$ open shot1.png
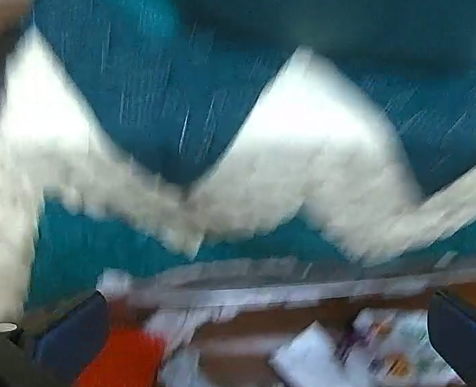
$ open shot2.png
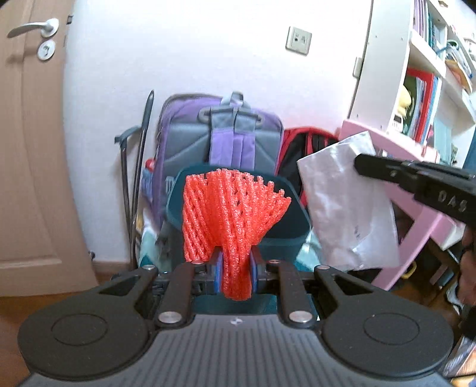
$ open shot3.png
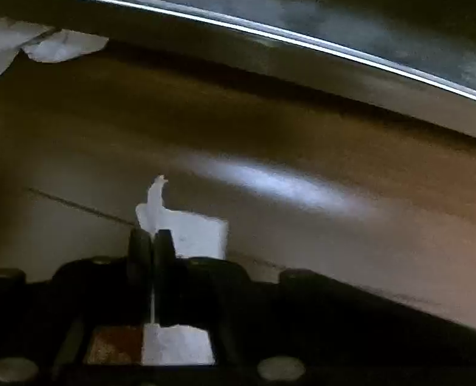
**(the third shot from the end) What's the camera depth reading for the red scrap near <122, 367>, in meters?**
The depth is 0.540 m.

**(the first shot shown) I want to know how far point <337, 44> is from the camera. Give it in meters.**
It's 0.252 m away.

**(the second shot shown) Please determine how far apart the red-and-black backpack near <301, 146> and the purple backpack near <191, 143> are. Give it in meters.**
roughly 0.394 m

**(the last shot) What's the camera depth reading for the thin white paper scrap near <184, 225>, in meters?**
The camera is 0.226 m from the thin white paper scrap near <184, 225>.

